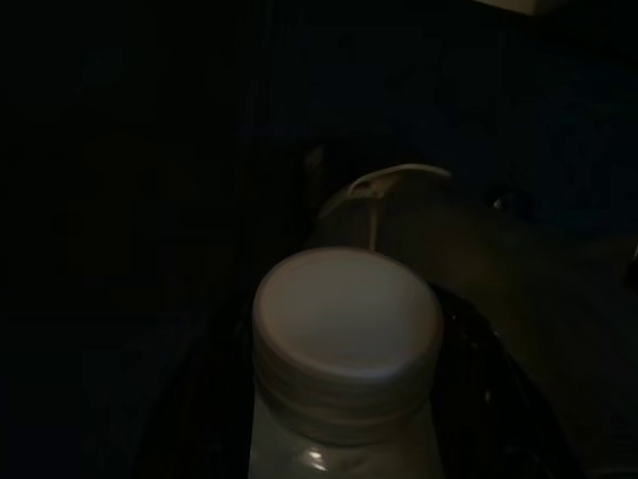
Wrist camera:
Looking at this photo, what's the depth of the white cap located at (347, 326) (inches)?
About 3.3 in
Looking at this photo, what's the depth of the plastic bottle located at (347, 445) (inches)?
About 3.4 in
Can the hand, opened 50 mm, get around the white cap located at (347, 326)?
Yes
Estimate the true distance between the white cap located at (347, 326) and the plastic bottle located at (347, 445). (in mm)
About 22 mm
